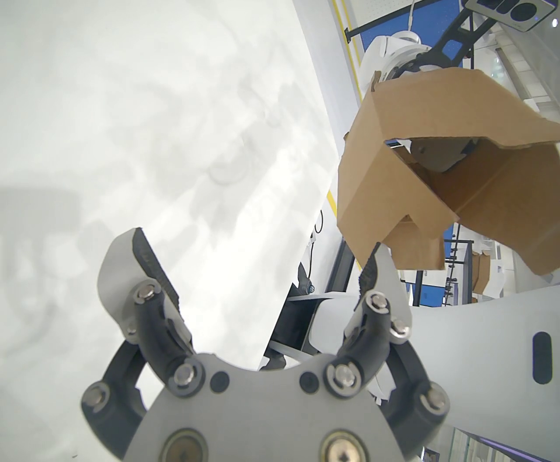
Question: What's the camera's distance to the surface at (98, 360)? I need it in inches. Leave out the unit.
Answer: 7.4

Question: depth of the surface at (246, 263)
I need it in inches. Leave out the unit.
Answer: 14.0

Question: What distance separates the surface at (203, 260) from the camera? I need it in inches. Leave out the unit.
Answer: 11.2

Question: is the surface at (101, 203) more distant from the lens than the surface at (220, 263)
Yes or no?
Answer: No

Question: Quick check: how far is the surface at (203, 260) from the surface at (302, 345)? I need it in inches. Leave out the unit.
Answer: 24.0

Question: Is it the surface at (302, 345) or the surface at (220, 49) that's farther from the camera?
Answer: surface at (302, 345)

